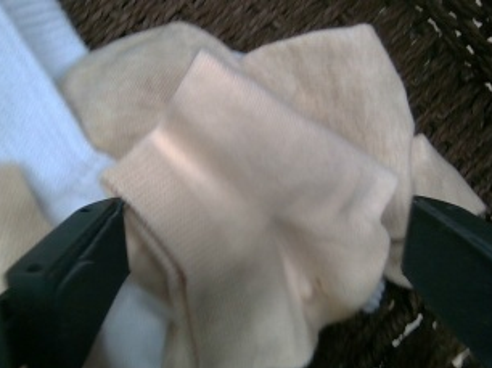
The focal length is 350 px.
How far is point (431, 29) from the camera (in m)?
0.176
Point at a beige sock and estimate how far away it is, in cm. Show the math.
Position in the image: (119, 85)
Edges: (81, 125), (197, 28)
Span in the image = sqrt((197 - 81)^2 + (125 - 28)^2) = 151 px
Real span: about 5.2 cm
Depth = focal length * real span / span in the image = 350 * 5.2 / 151 = 12.1 cm
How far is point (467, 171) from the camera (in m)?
0.172
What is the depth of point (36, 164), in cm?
10.9
